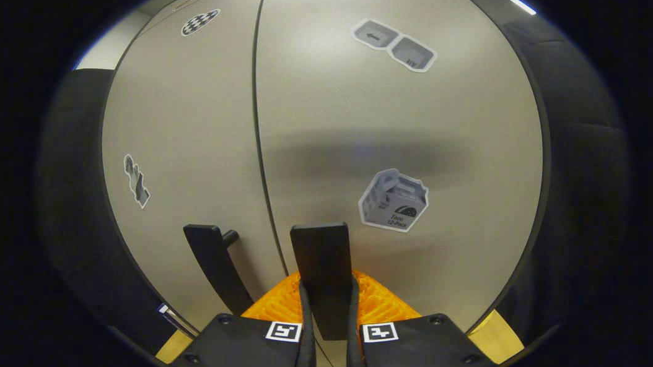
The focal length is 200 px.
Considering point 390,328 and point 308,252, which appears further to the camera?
point 308,252

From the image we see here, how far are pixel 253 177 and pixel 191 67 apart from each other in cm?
17.0

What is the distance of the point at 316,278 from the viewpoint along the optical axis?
9.9cm

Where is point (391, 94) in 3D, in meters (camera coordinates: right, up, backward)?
(0.051, 0.081, -0.139)

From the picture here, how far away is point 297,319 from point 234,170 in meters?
0.145

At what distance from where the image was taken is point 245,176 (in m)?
0.165

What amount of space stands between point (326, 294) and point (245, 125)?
0.523 feet

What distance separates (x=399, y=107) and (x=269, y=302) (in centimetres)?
17.2

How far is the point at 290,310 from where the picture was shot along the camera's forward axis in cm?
7.4

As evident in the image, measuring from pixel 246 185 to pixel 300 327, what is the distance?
14.0cm

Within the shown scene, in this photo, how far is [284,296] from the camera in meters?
0.088

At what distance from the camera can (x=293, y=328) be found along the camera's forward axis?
5.4 centimetres

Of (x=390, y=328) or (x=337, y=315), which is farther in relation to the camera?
(x=337, y=315)

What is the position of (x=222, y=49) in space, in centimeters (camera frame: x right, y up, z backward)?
(-11.2, 16.2, -14.3)

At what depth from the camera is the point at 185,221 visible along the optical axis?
0.178 metres

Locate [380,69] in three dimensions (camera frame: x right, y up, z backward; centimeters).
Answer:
(4.3, 10.6, -13.4)

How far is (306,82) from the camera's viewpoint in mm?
139

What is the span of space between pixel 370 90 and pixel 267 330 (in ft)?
0.582

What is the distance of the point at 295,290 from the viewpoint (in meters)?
0.095

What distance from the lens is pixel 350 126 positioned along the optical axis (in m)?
0.144
